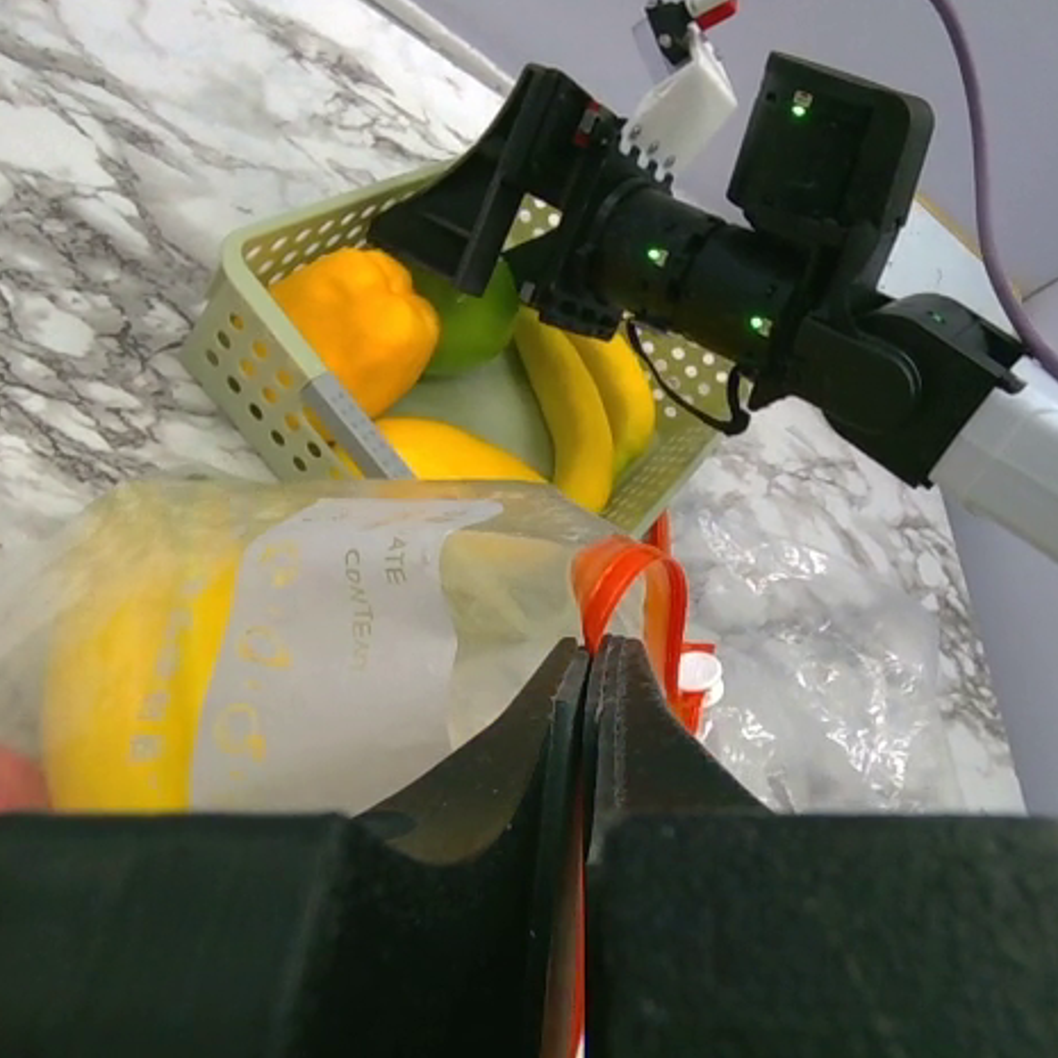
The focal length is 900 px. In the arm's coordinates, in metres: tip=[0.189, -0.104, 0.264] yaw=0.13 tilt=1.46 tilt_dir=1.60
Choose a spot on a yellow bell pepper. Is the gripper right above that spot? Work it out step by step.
Yellow bell pepper: pixel (353, 306)
Going straight down, the gripper lands at: (124, 885)
Gap right in the picture ≈ 0.004 m
Gap up in the picture ≈ 0.216 m
Picture right, in the arm's axes = (cos(yaw), sin(yaw)) = (cos(0.13), sin(0.13)) = (0.992, 0.130)
Picture up, in the arm's axes = (-sin(yaw), cos(yaw)) = (-0.130, 0.992)
Move = gap right × picture right + gap up × picture up = 0.004 × (0.992, 0.130) + 0.216 × (-0.130, 0.992) = (-0.024, 0.215) m
Goal = tip + move = (0.189, -0.104) + (-0.024, 0.215) = (0.165, 0.111) m
Distance to move = √((-0.024)² + 0.215²) = 0.216 m
Lined up (within 0.02 m)? 0.216 ≥ 0.02, so no
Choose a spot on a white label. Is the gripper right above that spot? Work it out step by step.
White label: pixel (324, 715)
Going straight down, the gripper lands at: (124, 885)
Gap right in the picture ≈ -0.028 m (measured in the arm's xy plane; from this camera angle, the point appears right of the landing spot)
Gap up in the picture ≈ -0.006 m (measured in the arm's xy plane; from this camera angle, the point appears above the landing spot)
Picture right, in the arm's axes = (cos(yaw), sin(yaw)) = (cos(0.13), sin(0.13)) = (0.992, 0.130)
Picture up, in the arm's axes = (-sin(yaw), cos(yaw)) = (-0.130, 0.992)
Move = gap right × picture right + gap up × picture up = -0.028 × (0.992, 0.130) + (-0.006) × (-0.130, 0.992) = (-0.027, -0.010) m
Goal = tip + move = (0.189, -0.104) + (-0.027, -0.010) = (0.162, -0.114) m
Distance to move = √((-0.027)² + (-0.010)²) = 0.029 m
Lined up (within 0.02 m)? 0.029 ≥ 0.02, so no
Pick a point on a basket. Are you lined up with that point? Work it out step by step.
Basket: pixel (244, 353)
Going straight down, the gripper lands at: (124, 885)
Gap right in the picture ≈ -0.022 m (measured in the arm's xy plane; from this camera angle, the point appears right of the landing spot)
Gap up in the picture ≈ 0.199 m
Picture right, in the arm's axes = (cos(yaw), sin(yaw)) = (cos(0.13), sin(0.13)) = (0.992, 0.130)
Picture up, in the arm's axes = (-sin(yaw), cos(yaw)) = (-0.130, 0.992)
Move = gap right × picture right + gap up × picture up = -0.022 × (0.992, 0.130) + 0.199 × (-0.130, 0.992) = (-0.048, 0.195) m
Goal = tip + move = (0.189, -0.104) + (-0.048, 0.195) = (0.141, 0.091) m
Distance to move = √((-0.048)² + 0.195²) = 0.201 m
Lined up (within 0.02 m)? 0.201 ≥ 0.02, so no
